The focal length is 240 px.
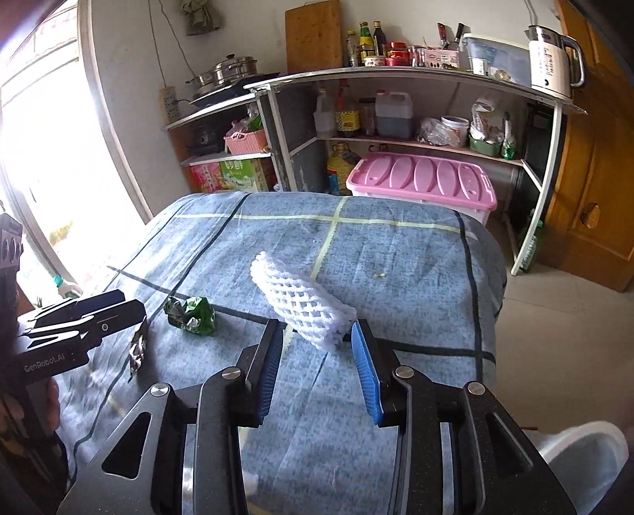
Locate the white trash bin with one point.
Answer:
(586, 455)

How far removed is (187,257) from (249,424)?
29.8 centimetres

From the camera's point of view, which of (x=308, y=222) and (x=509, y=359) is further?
(x=509, y=359)

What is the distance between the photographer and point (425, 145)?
851mm

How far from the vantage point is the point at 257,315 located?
22.0cm

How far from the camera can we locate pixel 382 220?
0.285 m

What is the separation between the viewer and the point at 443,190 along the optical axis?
69.1 cm

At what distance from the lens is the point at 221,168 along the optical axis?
116.3cm

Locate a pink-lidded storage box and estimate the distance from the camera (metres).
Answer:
(419, 178), 0.768 metres

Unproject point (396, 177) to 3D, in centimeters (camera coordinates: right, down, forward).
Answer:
(28.8, -31.5, 79.0)

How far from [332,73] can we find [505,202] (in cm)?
100.8

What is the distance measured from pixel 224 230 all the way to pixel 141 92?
123.9 cm

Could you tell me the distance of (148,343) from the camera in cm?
20.9

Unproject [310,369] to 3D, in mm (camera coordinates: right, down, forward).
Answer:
(-4, 78, 174)

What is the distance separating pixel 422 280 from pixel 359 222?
4.40 inches

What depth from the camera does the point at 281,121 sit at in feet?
2.712

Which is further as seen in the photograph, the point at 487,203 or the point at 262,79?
the point at 262,79

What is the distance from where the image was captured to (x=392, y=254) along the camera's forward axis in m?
0.245

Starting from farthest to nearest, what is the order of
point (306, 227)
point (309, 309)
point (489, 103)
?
point (489, 103) > point (306, 227) > point (309, 309)

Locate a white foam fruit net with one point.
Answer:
(302, 303)
